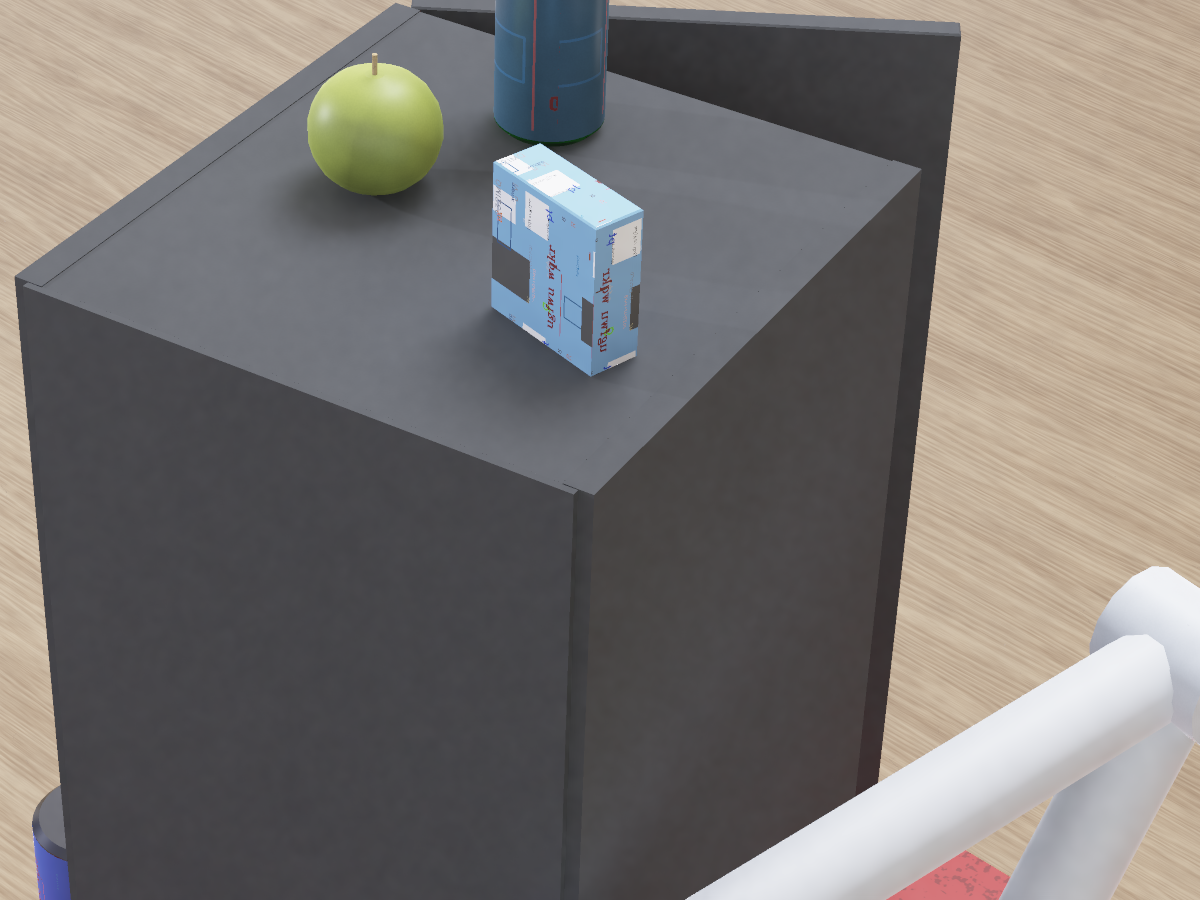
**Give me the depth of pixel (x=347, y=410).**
1.33 metres

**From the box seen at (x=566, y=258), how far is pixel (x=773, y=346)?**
0.12 metres

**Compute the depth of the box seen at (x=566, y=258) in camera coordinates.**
1.33 metres

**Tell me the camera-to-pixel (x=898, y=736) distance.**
2.95 metres

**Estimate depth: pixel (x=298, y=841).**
1.50 metres

